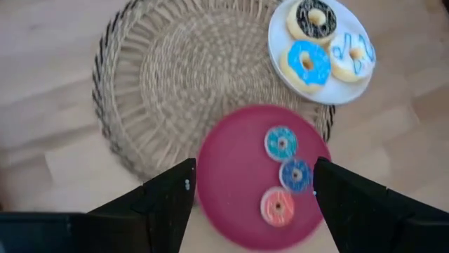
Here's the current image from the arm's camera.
Operator: What's the actual width across the blue sprinkled donut at x=281, y=145 (cm)? Number only.
Robot: 4.7
Operator: Length of the straight line joining the red plate at x=237, y=172 and the blue sprinkled donut at x=281, y=145 (cm)? Number only.
Robot: 7.5
